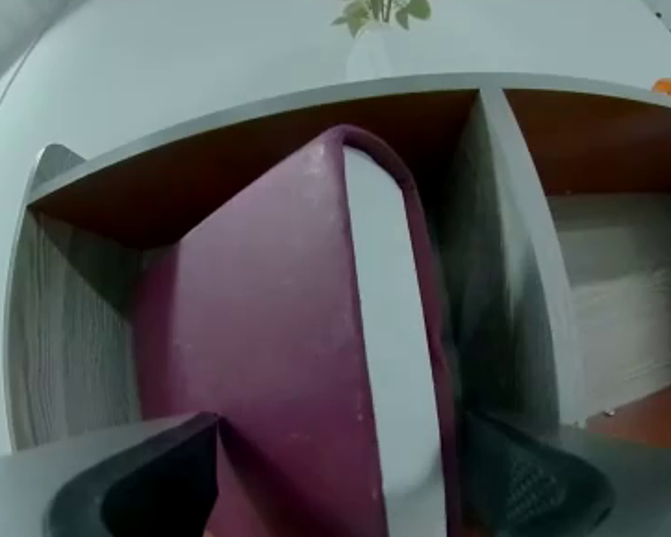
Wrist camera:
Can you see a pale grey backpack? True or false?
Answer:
false
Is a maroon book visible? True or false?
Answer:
true
